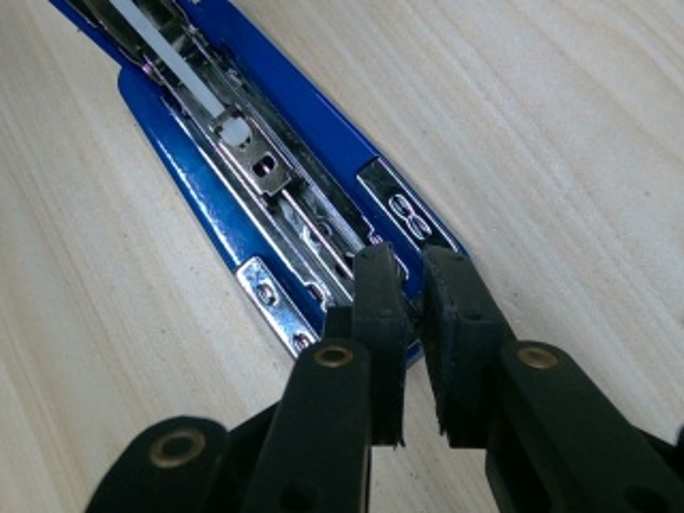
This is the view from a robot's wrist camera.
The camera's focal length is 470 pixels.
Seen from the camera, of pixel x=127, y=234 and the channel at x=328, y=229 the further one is pixel x=127, y=234.
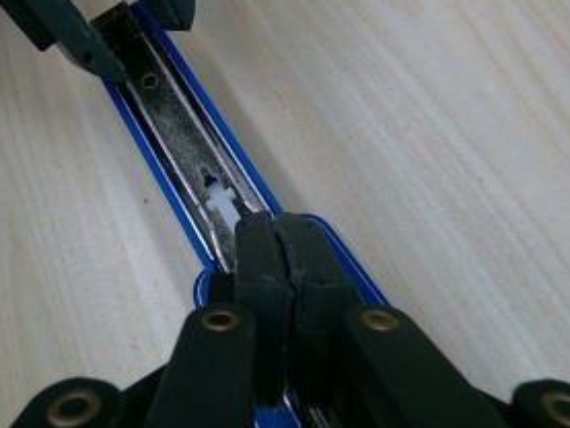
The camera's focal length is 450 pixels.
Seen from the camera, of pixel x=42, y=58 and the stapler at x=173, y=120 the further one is pixel x=42, y=58.
